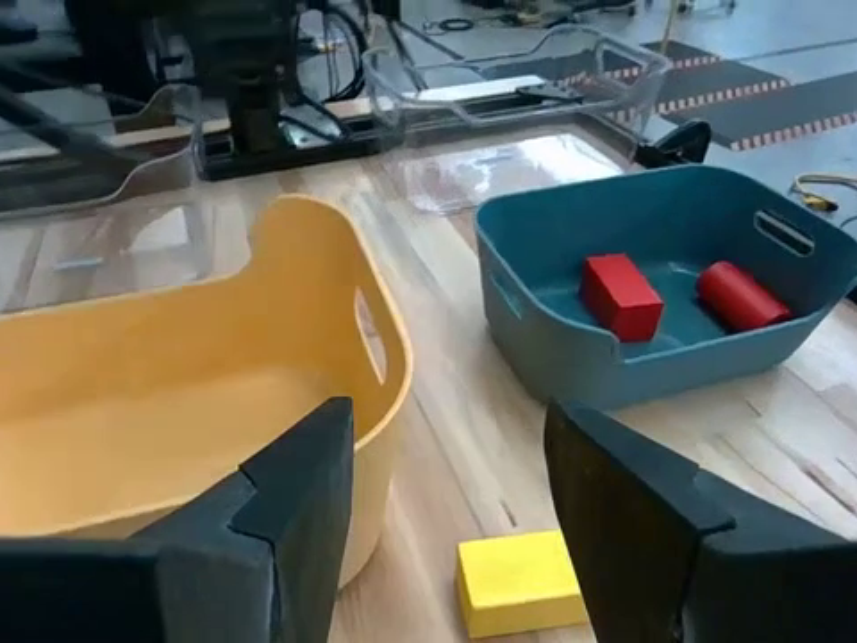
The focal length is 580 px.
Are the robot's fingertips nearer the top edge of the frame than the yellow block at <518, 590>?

yes

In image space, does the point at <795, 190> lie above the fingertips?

yes

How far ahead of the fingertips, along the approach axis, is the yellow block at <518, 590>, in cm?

8.7

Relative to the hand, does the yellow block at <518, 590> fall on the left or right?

right

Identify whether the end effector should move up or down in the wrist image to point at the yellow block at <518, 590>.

down

